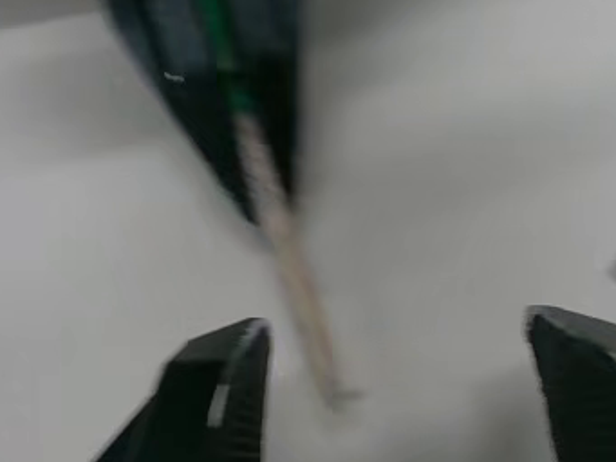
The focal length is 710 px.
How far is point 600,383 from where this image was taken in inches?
2.87

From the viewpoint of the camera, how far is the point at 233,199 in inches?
5.39

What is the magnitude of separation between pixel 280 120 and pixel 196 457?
0.080 metres

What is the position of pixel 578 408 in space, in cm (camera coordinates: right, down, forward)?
(3.1, 2.1, 7.9)

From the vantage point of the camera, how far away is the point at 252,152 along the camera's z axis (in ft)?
0.439

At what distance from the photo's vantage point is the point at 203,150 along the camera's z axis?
5.32 inches

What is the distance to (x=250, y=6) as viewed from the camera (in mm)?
133

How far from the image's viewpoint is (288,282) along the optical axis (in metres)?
0.134

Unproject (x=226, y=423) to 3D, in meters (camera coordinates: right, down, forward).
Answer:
(-0.008, 0.019, 0.069)

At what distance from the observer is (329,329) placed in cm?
13.5

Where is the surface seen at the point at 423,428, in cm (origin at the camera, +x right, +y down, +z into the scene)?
(2.0, 3.5, 12.2)

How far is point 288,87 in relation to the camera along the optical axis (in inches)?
5.23

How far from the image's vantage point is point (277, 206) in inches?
5.30

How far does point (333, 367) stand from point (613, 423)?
65 mm
